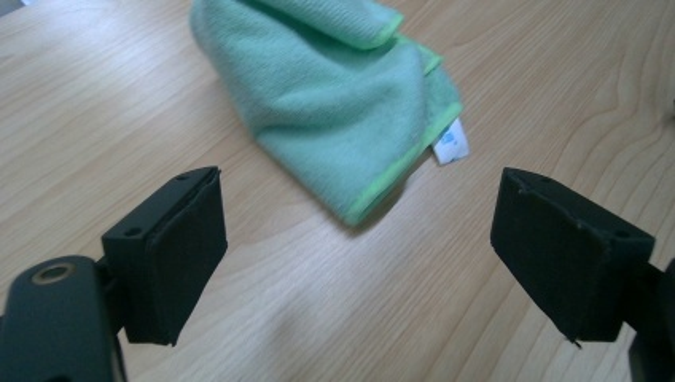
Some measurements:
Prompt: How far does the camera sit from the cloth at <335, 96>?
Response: ~185 millimeters

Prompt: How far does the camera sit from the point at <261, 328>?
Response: ~154 millimeters

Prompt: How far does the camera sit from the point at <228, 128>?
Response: ~208 millimeters

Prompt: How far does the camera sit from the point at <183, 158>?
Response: ~197 millimeters

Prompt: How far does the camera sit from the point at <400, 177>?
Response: ~179 millimeters

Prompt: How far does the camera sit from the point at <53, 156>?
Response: ~196 millimeters

